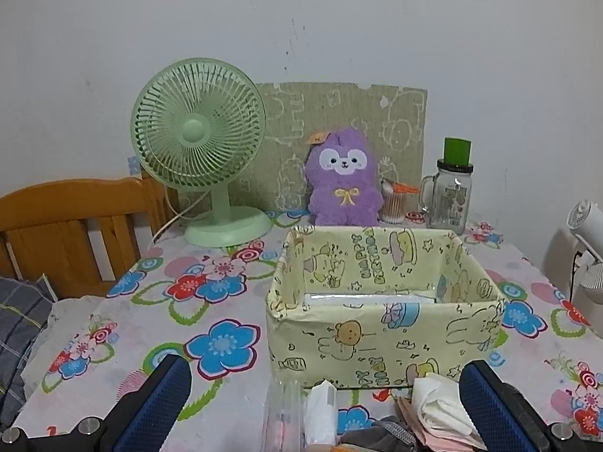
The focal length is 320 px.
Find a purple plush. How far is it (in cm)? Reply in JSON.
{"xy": [344, 179], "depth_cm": 57.8}
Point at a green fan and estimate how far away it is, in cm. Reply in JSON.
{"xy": [199, 129], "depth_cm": 41.6}
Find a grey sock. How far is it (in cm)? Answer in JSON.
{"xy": [378, 434], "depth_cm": 20.3}
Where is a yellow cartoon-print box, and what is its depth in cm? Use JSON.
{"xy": [384, 318], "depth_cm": 23.6}
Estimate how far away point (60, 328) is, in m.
0.492
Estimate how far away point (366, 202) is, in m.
0.584
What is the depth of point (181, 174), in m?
0.457
